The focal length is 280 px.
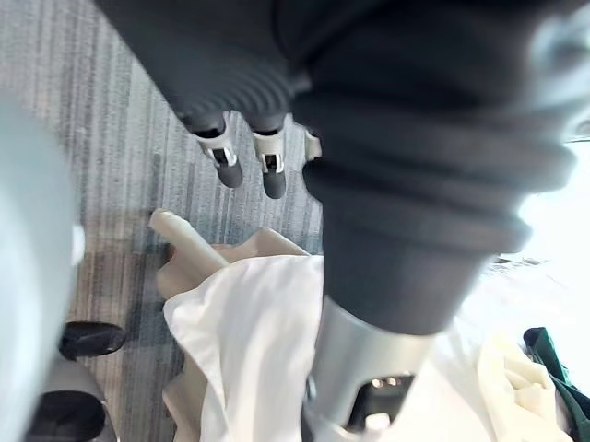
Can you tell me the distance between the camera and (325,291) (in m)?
0.073

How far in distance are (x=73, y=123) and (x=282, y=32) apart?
0.646 m

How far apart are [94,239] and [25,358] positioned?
0.461 metres

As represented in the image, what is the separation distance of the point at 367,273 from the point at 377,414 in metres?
0.038

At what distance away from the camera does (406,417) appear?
21.1 centimetres

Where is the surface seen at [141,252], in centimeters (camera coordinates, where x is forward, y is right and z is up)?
(60.7, -35.0, -5.0)

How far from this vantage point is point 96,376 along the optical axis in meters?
0.602

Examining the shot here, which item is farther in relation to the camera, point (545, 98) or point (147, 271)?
point (147, 271)

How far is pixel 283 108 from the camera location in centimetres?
8.5

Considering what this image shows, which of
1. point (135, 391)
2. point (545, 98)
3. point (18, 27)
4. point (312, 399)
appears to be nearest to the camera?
point (545, 98)

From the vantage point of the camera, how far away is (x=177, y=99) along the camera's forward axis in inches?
3.66

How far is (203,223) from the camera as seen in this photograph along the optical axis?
2.339 feet

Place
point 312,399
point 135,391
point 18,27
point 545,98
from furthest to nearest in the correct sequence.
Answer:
1. point 135,391
2. point 18,27
3. point 312,399
4. point 545,98

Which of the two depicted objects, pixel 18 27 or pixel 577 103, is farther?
pixel 18 27

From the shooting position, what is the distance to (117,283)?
1.949 feet

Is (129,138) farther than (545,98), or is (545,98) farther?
(129,138)

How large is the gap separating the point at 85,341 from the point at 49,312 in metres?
0.481

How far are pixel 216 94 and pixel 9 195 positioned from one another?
0.146 m

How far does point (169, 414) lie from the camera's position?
71.1 centimetres

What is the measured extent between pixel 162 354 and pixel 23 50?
65.8 centimetres

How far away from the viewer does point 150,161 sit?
0.610m

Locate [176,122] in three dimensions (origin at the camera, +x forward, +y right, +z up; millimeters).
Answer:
(623, -282, 241)

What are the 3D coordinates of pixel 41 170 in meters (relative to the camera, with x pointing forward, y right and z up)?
(0.179, -0.168, 0.038)
